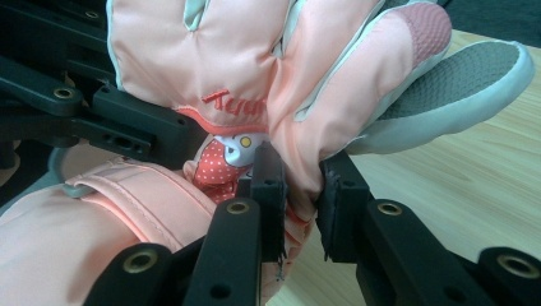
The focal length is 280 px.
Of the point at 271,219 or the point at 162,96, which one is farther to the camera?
the point at 162,96

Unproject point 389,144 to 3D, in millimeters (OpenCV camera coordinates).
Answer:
(41, -3, 93)

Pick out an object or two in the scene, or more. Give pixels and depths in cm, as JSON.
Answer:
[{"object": "pink glove", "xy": [243, 70], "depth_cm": 8.7}]

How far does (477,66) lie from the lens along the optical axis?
8.0cm

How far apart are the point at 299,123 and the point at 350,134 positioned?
0.016 metres

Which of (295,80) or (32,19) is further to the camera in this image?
(32,19)

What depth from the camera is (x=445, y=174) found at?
261mm

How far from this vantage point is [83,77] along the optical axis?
0.123 metres

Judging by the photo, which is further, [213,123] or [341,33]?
[213,123]

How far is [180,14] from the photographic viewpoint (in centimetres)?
8.6

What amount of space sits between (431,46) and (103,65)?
12.8 centimetres

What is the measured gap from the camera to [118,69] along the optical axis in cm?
9.4

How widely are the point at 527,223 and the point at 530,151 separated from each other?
72mm

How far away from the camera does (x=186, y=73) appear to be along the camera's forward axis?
3.60 inches

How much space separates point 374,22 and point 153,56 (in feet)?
0.221

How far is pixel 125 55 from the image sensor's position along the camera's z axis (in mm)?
90

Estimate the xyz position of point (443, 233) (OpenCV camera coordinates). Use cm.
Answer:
(14.9, 6.9, 23.6)

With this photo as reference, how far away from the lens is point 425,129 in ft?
0.280
